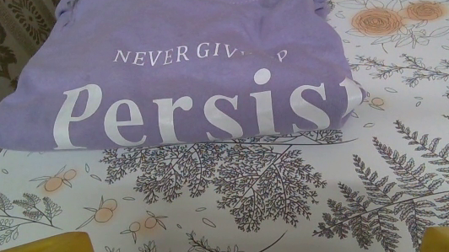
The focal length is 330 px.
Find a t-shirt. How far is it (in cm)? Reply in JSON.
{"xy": [219, 48], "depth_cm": 20.7}
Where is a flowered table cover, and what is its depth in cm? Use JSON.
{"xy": [278, 231], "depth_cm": 16.8}
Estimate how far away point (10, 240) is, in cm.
18.7
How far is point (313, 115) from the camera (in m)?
0.185
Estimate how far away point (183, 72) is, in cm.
20.2
